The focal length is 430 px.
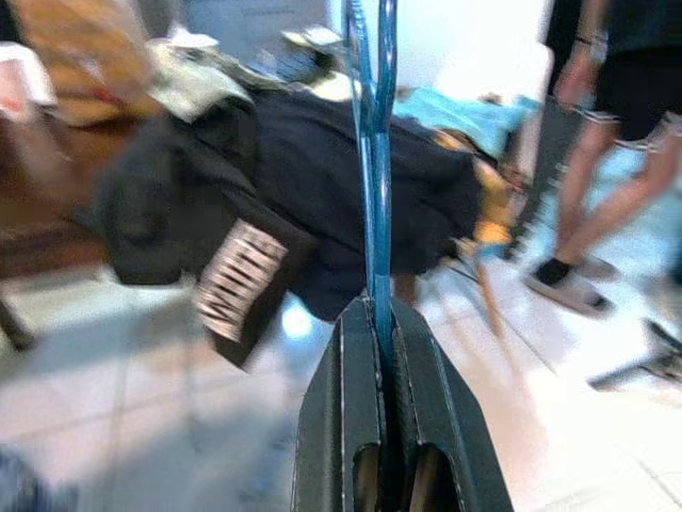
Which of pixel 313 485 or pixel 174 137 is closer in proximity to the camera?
pixel 313 485

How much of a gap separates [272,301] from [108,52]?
603mm

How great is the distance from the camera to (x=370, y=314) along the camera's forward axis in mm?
92

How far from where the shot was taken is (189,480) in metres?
0.884

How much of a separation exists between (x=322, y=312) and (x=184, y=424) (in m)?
0.607

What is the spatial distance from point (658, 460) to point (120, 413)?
3.945ft

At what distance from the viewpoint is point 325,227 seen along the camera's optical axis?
0.510 m

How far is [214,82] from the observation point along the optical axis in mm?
512

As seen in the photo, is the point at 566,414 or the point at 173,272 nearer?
the point at 173,272

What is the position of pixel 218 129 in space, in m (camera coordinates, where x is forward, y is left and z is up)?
(0.495, 0.141, 0.138)

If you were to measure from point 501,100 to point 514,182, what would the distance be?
21.2 cm

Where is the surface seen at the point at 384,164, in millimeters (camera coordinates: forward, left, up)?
(94, -9, 19)

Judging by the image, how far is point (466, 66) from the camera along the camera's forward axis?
101.7cm

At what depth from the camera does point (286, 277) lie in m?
0.540

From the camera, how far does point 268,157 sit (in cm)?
49.7

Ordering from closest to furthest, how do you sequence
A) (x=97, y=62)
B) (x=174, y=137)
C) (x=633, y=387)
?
1. (x=174, y=137)
2. (x=97, y=62)
3. (x=633, y=387)

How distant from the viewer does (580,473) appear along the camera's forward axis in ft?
2.896

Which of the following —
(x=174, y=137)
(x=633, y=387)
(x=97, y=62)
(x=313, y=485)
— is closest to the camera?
(x=313, y=485)

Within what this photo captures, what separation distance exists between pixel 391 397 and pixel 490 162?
0.825 meters

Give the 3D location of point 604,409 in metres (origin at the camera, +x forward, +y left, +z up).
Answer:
(1.002, -0.612, -0.371)

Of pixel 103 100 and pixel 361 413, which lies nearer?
pixel 361 413

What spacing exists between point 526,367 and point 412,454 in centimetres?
117.3

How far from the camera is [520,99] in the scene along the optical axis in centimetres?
90.4
